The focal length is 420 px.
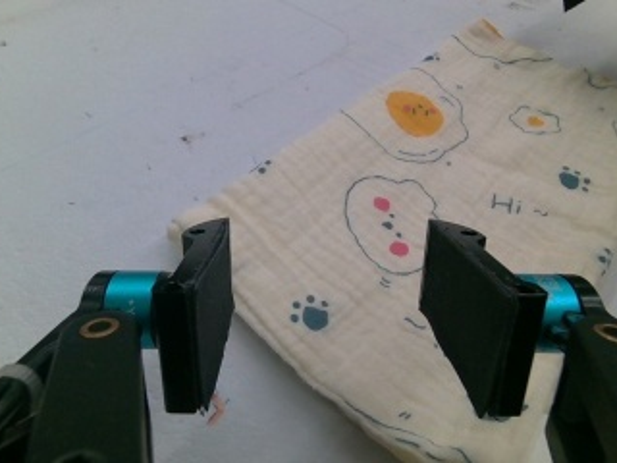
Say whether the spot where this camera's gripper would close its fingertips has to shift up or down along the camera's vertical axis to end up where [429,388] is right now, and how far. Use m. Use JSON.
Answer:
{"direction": "down", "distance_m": 0.048}

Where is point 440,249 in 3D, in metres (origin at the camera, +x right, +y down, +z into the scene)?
(0.031, 0.004, 0.099)

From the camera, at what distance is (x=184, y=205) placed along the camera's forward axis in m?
0.19

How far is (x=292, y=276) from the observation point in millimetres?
171

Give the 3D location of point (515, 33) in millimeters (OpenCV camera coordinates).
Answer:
(168, -161, 346)

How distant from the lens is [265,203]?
18.8cm

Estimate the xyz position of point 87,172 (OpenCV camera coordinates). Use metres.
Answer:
(-0.106, -0.028, 0.196)

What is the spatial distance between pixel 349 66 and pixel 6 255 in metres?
0.23

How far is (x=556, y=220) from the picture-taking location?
0.695 feet

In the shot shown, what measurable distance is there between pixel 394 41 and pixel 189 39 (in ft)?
0.49

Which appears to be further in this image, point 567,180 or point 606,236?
point 567,180

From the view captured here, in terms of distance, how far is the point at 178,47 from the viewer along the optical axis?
0.28 metres

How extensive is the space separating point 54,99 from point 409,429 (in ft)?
0.80

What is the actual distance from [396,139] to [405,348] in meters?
0.12

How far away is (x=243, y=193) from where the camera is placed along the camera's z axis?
190mm

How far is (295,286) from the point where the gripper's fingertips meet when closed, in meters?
0.06

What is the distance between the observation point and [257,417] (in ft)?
0.45

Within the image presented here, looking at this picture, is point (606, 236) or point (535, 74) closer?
point (606, 236)

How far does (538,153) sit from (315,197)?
14.1 centimetres

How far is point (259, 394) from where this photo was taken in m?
0.14

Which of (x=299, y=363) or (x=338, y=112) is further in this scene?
(x=338, y=112)

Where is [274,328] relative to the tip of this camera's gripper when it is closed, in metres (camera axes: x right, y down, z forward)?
(-0.017, 0.029, 0.042)

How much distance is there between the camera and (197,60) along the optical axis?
0.27m

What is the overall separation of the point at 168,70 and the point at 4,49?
106mm

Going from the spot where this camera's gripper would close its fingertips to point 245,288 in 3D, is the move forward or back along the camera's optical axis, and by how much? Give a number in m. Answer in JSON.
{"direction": "forward", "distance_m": 0.050}

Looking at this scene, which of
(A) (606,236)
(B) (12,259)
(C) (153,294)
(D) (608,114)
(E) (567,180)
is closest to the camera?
(C) (153,294)

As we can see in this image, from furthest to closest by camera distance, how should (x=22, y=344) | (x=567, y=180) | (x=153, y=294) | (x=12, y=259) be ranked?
(x=567, y=180)
(x=12, y=259)
(x=22, y=344)
(x=153, y=294)
